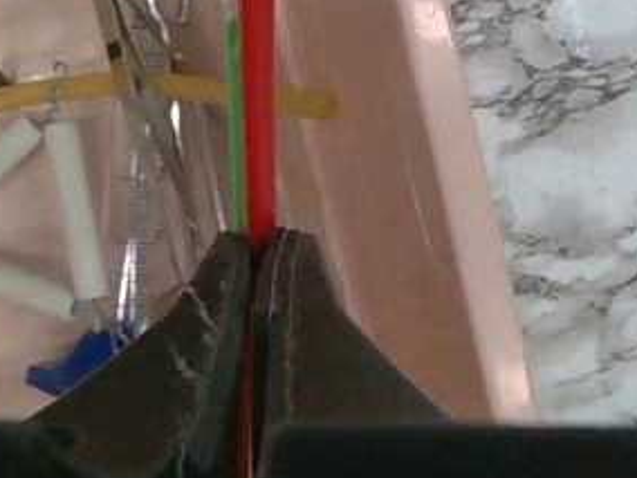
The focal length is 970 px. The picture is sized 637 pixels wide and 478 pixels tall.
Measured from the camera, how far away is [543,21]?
35.3 cm

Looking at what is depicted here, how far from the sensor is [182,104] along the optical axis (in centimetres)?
30.0

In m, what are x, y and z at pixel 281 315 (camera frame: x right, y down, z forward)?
(-0.004, 0.008, 0.107)

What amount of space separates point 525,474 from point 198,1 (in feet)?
0.938

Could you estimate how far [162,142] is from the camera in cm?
30.8

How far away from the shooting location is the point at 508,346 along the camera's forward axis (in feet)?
0.697

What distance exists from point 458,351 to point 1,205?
0.171m

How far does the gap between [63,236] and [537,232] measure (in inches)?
6.75

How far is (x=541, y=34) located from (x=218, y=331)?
0.281m

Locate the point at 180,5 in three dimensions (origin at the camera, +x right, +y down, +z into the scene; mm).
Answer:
(-44, -74, 302)

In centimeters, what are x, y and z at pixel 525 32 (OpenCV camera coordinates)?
(7.6, -7.6, 35.2)

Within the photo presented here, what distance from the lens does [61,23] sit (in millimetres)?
314

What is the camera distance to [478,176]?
205 millimetres

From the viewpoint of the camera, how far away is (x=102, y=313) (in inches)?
12.07

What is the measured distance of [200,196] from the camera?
31.4cm

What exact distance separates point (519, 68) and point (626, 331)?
11.0cm

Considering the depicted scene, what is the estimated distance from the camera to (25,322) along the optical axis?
32.9cm
